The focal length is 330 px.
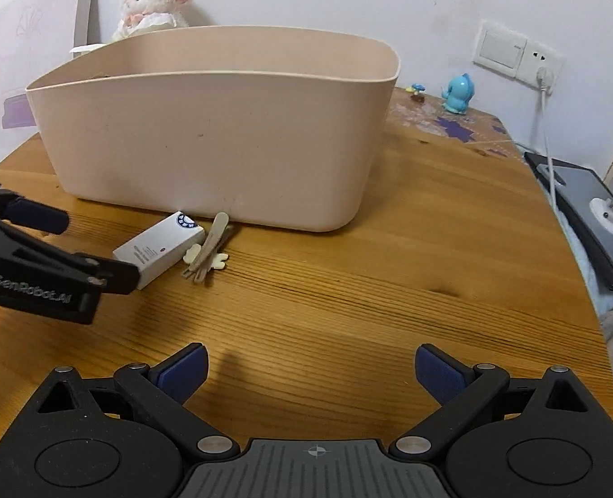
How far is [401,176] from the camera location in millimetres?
309

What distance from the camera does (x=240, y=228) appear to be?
23.8cm

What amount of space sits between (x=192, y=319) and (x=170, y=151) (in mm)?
102

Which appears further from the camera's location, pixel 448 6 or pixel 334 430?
pixel 448 6

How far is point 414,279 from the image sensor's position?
21.7 cm

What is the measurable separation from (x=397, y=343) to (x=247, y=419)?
9.2cm

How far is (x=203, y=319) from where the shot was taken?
183 mm

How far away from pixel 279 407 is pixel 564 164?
65.9 centimetres

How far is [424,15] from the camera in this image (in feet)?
1.435

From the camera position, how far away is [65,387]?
0.069m

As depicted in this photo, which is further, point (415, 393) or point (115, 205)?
point (115, 205)

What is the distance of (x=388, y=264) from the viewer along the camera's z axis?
0.225 meters

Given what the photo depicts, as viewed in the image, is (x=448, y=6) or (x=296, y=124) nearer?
(x=296, y=124)

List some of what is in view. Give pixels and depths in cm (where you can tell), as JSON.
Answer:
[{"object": "box", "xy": [156, 251], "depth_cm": 19.8}, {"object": "clip", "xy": [208, 253], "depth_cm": 20.8}, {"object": "white stand", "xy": [607, 210]}, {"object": "blue figurine", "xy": [456, 97], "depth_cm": 45.8}]

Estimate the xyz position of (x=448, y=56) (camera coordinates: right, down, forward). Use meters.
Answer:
(0.240, -0.335, 0.475)

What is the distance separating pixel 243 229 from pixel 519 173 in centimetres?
34.5

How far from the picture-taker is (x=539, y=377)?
0.165 m

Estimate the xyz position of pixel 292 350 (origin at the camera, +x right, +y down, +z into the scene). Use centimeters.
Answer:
(-0.8, 5.4, 17.4)
